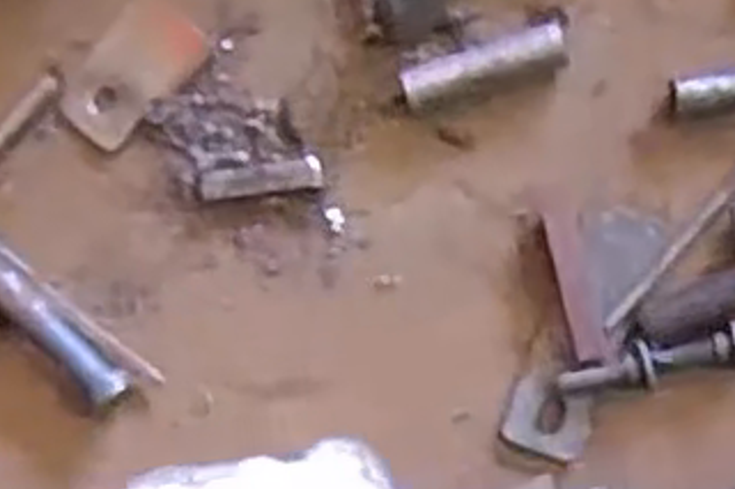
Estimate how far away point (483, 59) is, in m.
0.448
